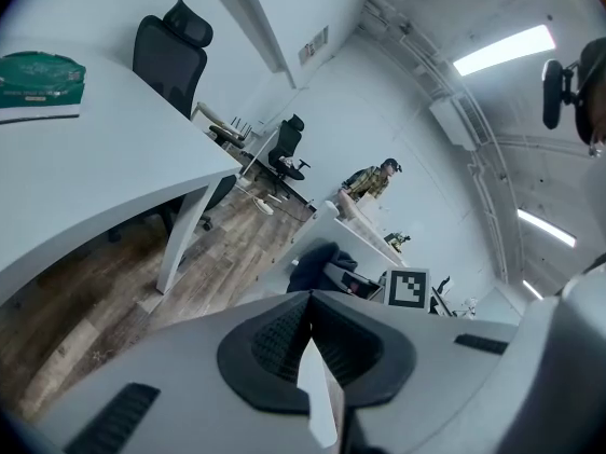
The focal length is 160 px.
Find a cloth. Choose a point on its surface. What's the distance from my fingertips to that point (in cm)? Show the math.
Where the fingertips would meet: pixel (320, 290), depth ≈ 11.0 cm
Cloth: pixel (368, 180), depth ≈ 206.0 cm
Forward = object depth - fingertip depth = 206.0 - 11.0 = 195.0 cm
Right of the fingertips ≈ 77.1 cm
Down from the fingertips ≈ -52.4 cm
Distance = √(forward² + right² + down²) = √(195.0² + 77.1² + (-52.4)²) = 216.1 cm
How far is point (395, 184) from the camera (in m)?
2.77
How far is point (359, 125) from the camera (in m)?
2.47
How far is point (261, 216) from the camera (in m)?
1.72
